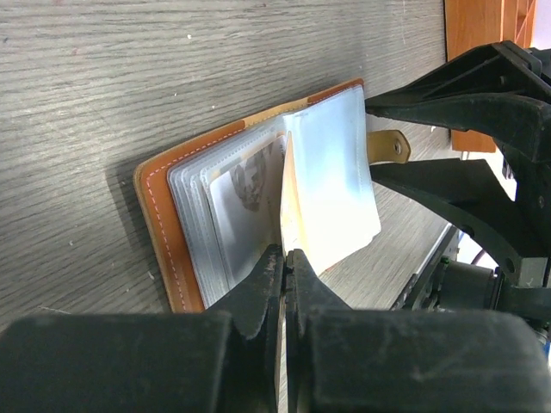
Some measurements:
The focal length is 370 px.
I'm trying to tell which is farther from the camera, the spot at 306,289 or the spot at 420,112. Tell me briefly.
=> The spot at 420,112, by depth.
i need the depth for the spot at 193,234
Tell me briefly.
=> The spot at 193,234 sits about 0.131 metres away.
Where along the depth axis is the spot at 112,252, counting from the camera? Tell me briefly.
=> About 0.121 metres.
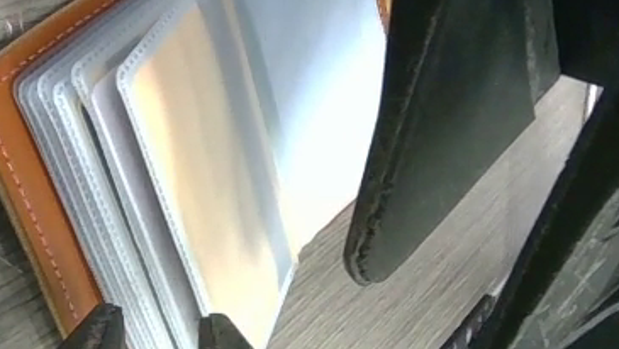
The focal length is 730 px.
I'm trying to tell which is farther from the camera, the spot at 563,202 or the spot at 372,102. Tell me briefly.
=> The spot at 372,102, by depth.
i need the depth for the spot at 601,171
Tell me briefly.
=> The spot at 601,171 sits about 0.138 metres away.
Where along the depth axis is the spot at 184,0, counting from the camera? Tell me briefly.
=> About 0.159 metres.
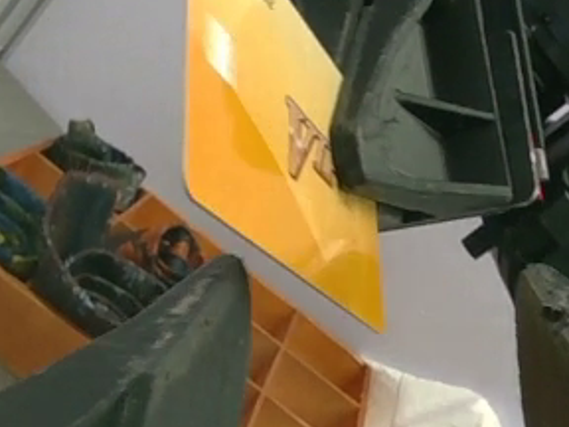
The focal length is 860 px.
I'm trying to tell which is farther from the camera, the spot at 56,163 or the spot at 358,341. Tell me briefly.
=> The spot at 358,341, by depth.
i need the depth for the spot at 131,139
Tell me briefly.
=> The spot at 131,139 sits about 0.893 metres away.
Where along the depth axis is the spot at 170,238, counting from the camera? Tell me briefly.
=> About 0.661 metres.
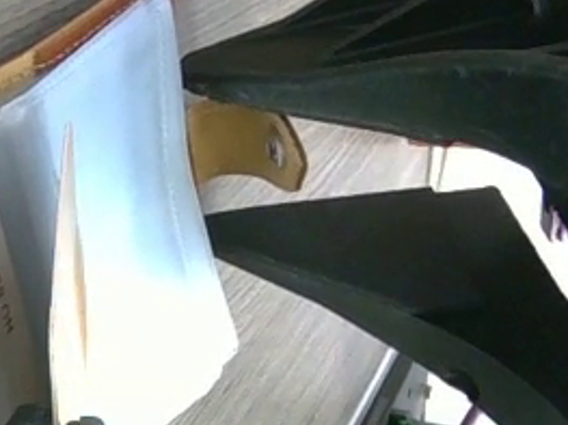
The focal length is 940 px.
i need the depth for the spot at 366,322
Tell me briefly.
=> The spot at 366,322 sits about 0.226 metres away.
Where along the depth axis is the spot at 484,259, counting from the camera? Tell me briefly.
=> About 0.230 metres.
